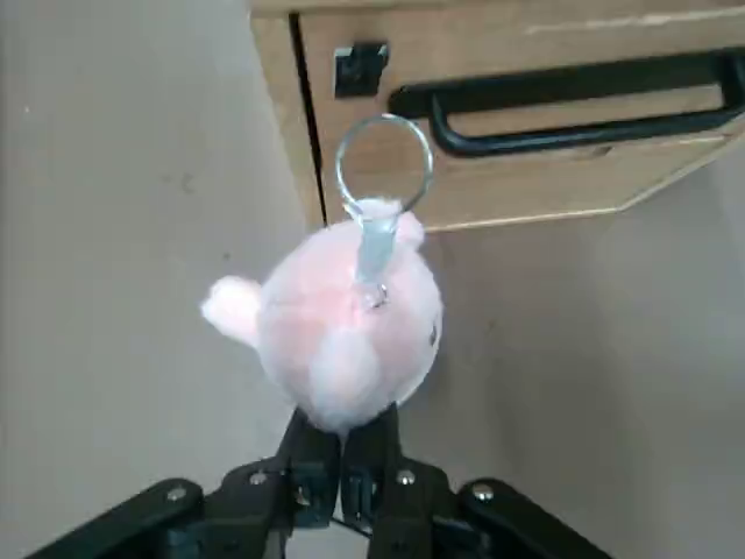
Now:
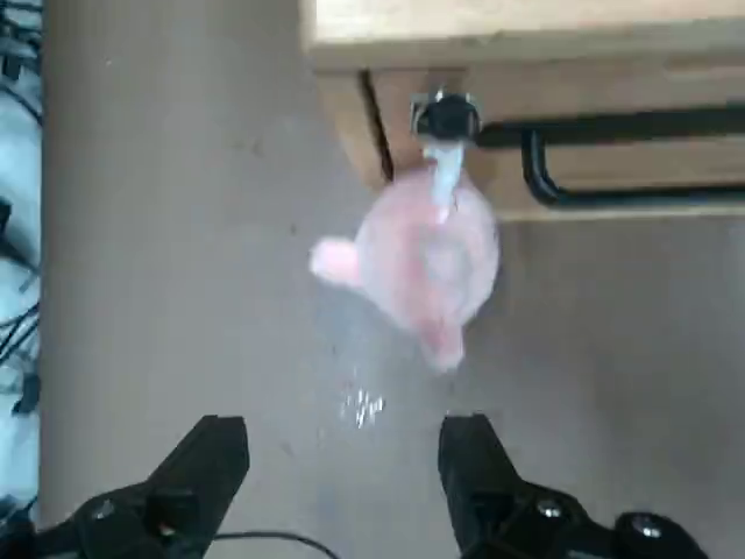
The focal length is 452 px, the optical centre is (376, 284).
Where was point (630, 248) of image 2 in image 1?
[536, 249]
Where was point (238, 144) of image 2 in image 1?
[164, 181]
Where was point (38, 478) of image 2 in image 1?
out of view
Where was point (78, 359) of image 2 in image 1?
out of view
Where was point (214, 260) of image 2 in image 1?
[142, 293]
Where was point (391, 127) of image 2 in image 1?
[318, 92]
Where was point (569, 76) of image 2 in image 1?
[457, 28]
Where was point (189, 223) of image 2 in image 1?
[113, 258]
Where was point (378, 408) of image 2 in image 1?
hidden
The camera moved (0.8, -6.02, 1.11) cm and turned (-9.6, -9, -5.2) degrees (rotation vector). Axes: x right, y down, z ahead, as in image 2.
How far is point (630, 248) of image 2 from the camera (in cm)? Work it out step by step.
Same point in image 1: (536, 249)
Lens distortion: small
Corrected for the turn = (536, 249) rotated by (9.6, 9, 5.2) degrees = (633, 185)
Shift in y = 185 − 248 = -63 px
Pixels from centre = 185 − 284 = -99 px
Depth = (focal length × move down − pixels from centre × move ahead) ÷ shift = (452 × (-6.02) − (-99) × 1.11) ÷ (-63) = (-2721.04 − (-109.89)) ÷ (-63) = -2611.15 ÷ (-63) = 41.4 cm
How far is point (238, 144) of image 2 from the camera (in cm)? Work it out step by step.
Same point in image 1: (164, 181)
Lens distortion: small
Corrected for the turn = (164, 181) rotated by (9.6, 9, 5.2) degrees = (250, 90)
Shift in y = 90 − 144 = -54 px
Pixels from centre = 90 − 284 = -194 px
Depth = (focal length × move down − pixels from centre × move ahead) ÷ shift = (452 × (-6.02) − (-194) × 1.11) ÷ (-54) = (-2721.04 − (-215.34)) ÷ (-54) = -2505.7 ÷ (-54) = 46.4 cm
